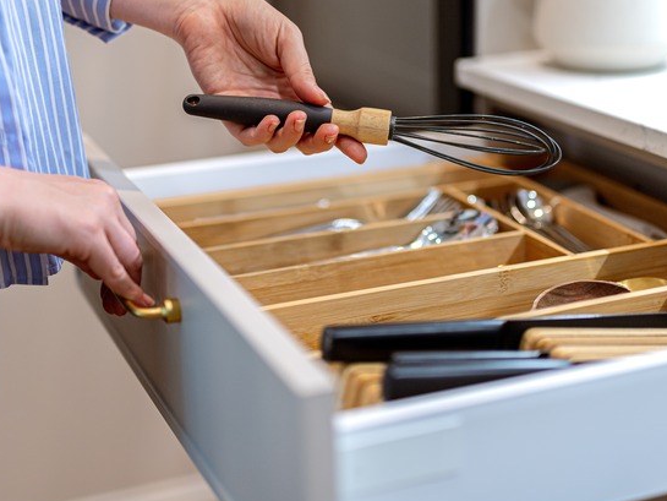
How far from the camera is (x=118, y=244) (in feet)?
2.30

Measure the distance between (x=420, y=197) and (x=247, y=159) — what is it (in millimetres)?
193

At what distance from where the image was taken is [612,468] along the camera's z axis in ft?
1.95

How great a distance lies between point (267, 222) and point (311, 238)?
0.28 ft

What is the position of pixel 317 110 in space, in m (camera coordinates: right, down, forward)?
(-0.01, -0.11, 0.83)

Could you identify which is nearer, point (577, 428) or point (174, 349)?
point (577, 428)

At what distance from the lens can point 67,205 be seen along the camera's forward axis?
65cm

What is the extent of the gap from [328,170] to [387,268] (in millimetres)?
276

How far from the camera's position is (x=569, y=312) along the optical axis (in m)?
0.72

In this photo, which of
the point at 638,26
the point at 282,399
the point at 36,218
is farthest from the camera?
the point at 638,26

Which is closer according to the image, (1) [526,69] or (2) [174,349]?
(2) [174,349]

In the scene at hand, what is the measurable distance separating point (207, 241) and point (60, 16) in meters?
0.25

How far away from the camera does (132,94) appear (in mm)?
1523

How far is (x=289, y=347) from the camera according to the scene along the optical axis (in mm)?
536

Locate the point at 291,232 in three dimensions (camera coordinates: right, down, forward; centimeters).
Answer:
(-4, -2, 101)

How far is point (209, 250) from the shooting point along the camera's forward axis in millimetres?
896

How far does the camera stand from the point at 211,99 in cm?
82

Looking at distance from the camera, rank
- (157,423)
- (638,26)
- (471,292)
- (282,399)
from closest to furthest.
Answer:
(282,399) < (471,292) < (638,26) < (157,423)

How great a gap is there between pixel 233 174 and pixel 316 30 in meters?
0.40

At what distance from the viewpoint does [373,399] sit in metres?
0.60

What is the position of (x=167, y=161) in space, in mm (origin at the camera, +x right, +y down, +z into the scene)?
(-255, -137, 1568)

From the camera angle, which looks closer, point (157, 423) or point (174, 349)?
point (174, 349)

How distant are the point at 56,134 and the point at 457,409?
0.44 m
